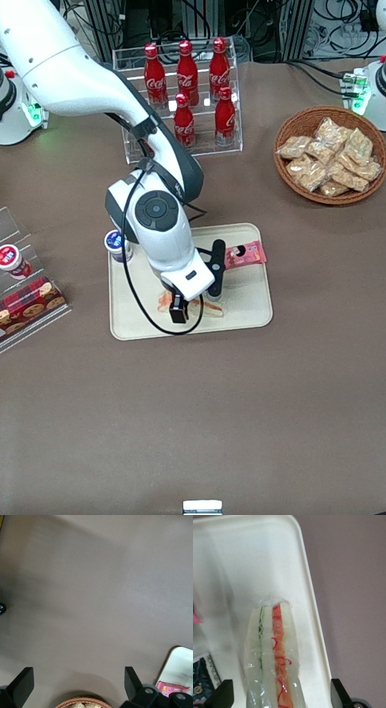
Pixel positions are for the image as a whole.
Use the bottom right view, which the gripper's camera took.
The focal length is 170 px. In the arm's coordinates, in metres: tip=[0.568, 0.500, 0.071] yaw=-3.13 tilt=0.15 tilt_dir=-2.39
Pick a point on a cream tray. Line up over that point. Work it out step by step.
Cream tray: at (239, 559)
Spot straight below the gripper: (283, 681)
Error right in the image ≈ -0.049 m
Error up in the image ≈ 0.133 m
Image right, in the arm's axes = (cos(yaw), sin(yaw)) = (cos(-3.13), sin(-3.13)) = (-1.000, -0.012)
Image up, in the arm's axes = (-sin(yaw), cos(yaw)) = (0.012, -1.000)
Move = error right * image right + error up * image up = -0.049 * (-1.000, -0.012) + 0.133 * (0.012, -1.000) = (0.051, -0.132) m
Goal = tip + move = (0.568, 0.500) + (0.051, -0.132) = (0.619, 0.368) m
Distance to move = sqrt(0.051^2 + (-0.132)^2) = 0.142 m
Lined up to begin with (within 0.02 m)? 0.142 >= 0.02, so no
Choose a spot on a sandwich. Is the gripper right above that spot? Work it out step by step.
Sandwich: at (274, 666)
Spot straight below the gripper: (283, 681)
Error right in the image ≈ -0.007 m
Error up in the image ≈ 0.015 m
Image right, in the arm's axes = (cos(yaw), sin(yaw)) = (cos(-3.13), sin(-3.13)) = (-1.000, -0.012)
Image up, in the arm's axes = (-sin(yaw), cos(yaw)) = (0.012, -1.000)
Move = error right * image right + error up * image up = -0.007 * (-1.000, -0.012) + 0.015 * (0.012, -1.000) = (0.007, -0.015) m
Goal = tip + move = (0.568, 0.500) + (0.007, -0.015) = (0.575, 0.485) m
Distance to move = sqrt(0.007^2 + (-0.015)^2) = 0.017 m
Lined up (within 0.02 m)? 0.017 < 0.02, so yes
